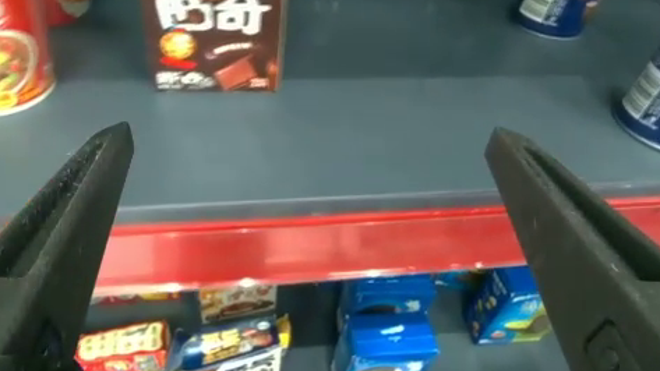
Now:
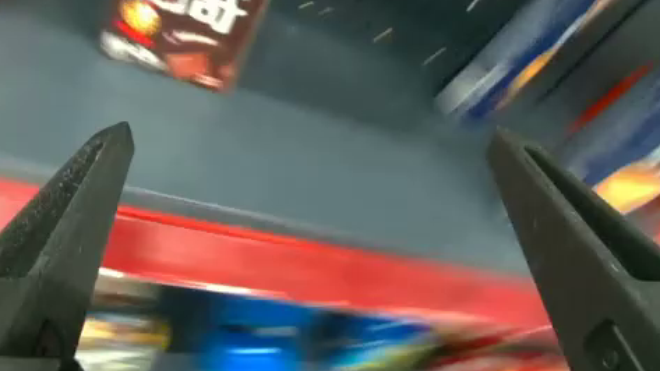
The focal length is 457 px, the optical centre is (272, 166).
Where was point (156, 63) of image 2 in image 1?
[203, 82]
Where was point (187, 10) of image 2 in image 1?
[215, 24]
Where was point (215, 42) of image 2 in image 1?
[250, 44]
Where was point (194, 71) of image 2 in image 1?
[241, 78]
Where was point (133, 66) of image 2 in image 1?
[184, 91]
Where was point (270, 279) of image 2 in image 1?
[360, 261]
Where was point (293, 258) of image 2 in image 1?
[378, 235]
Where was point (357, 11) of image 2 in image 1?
out of view
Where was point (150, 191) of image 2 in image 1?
[220, 205]
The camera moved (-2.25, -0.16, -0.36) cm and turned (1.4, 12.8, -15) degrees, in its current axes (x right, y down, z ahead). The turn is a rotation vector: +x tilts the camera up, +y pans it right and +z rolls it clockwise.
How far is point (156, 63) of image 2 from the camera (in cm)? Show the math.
In image 1: (203, 82)
Lens distortion: small
Without the rotation = (203, 82) rotated by (-1.4, -12.8, 15) degrees = (120, 60)
Parallax in x = 120 - 156 = -36 px
Pixels from centre = 120 - 272 = -152 px
Depth = (focal length × move right - pixels from centre × move ahead) / parallax = (457 × (-2.25) - (-152) × (-0.36)) / (-36) = (-1028.25 - 54.72) / (-36) = -1082.97 / (-36) = 30.1 cm
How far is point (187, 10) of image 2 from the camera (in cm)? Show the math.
In image 1: (215, 24)
Lens distortion: small
Without the rotation = (215, 24) rotated by (-1.4, -12.8, 15) degrees = (148, 6)
Parallax in x = 148 - 187 = -39 px
Pixels from centre = 148 - 272 = -124 px
Depth = (focal length × move right - pixels from centre × move ahead) / parallax = (457 × (-2.25) - (-124) × (-0.36)) / (-39) = (-1028.25 - 44.64) / (-39) = -1072.89 / (-39) = 27.5 cm
